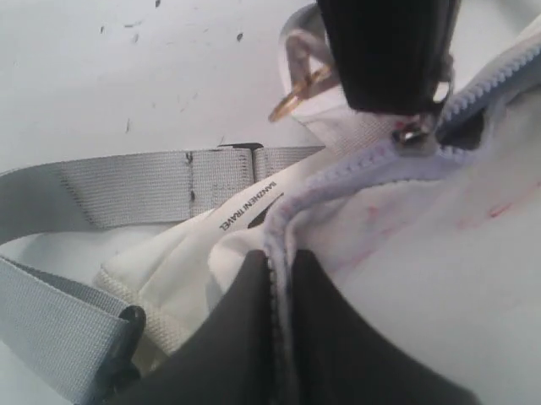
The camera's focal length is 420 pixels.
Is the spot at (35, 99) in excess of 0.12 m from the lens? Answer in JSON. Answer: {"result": true}
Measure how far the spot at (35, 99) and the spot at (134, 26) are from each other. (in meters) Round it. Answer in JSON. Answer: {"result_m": 0.07}
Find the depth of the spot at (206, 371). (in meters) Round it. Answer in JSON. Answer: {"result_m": 0.07}
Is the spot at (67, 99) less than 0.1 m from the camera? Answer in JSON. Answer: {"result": false}
